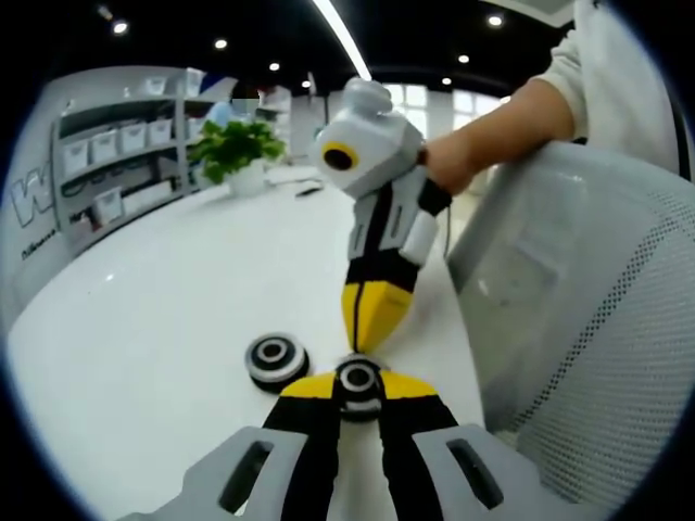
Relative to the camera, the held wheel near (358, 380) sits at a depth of 12 centimeters.
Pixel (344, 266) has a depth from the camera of 27 centimeters.
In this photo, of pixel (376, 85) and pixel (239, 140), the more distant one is pixel (239, 140).
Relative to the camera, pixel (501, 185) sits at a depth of 23 centimeters.
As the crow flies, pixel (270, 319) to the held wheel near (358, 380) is 10 centimeters.
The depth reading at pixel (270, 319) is 19 centimeters.
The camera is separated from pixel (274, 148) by 69 centimeters.
